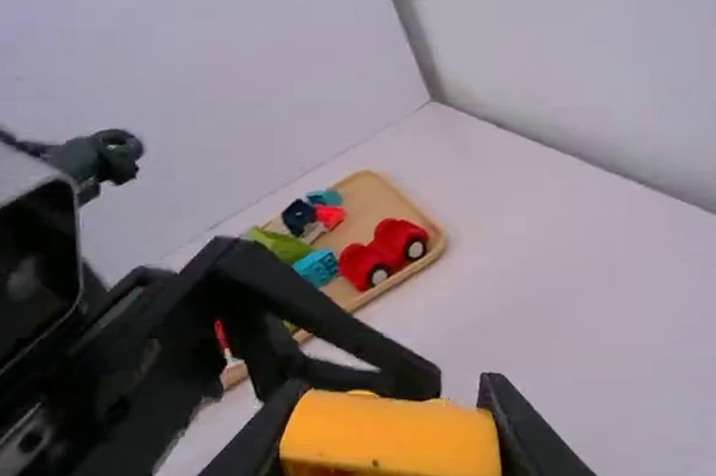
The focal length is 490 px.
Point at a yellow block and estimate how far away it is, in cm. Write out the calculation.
Pixel: (391, 433)
Opposite edges: (279, 453), (499, 453)
Size in the image = 499 - 279 = 220 px
Actual size ≈ 3.2 cm
Distance from the camera = focal length * actual size / size in the image = 490 * 3.2 / 220 = 7.1 cm
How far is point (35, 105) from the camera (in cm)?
64.4
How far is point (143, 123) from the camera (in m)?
0.704
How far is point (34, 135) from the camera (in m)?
0.656
